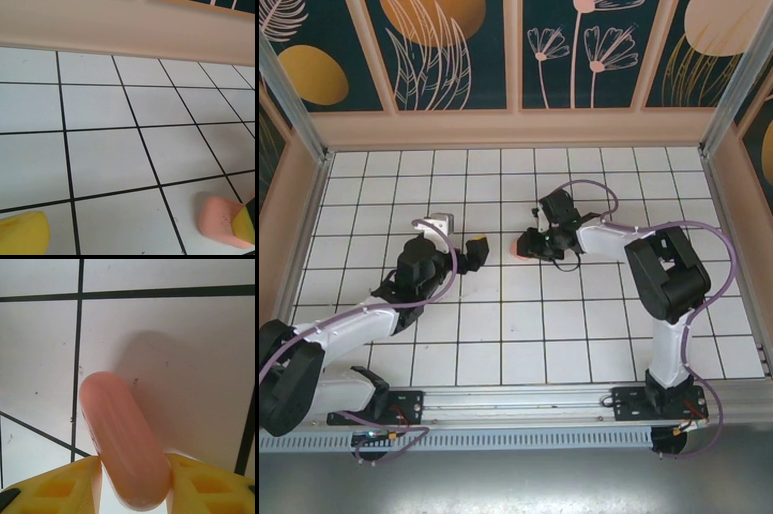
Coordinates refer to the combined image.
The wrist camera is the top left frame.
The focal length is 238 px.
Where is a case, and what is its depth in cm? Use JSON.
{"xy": [221, 220], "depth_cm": 25.2}
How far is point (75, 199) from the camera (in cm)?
24.8
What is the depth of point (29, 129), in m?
0.29
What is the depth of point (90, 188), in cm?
26.1
